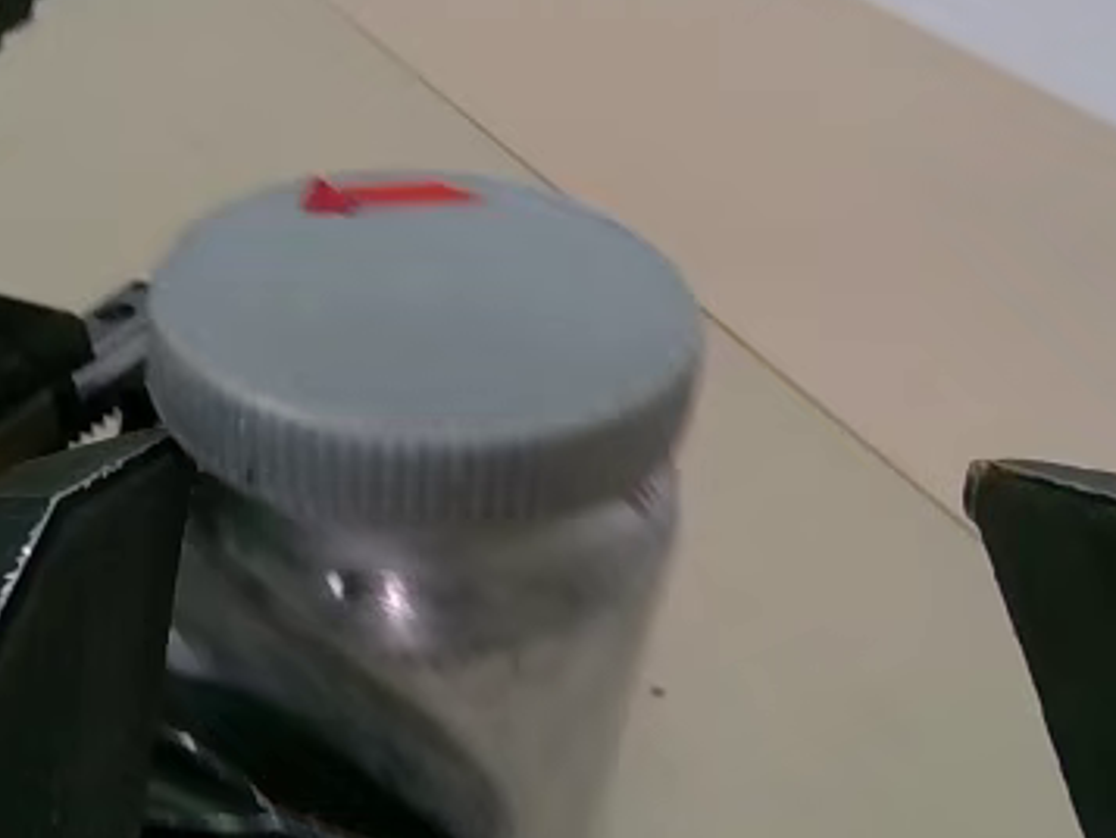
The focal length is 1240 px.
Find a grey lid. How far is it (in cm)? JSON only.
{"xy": [382, 351], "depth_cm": 9.8}
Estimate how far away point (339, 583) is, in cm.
9.9
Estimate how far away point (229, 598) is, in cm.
10.6
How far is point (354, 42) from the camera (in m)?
0.590
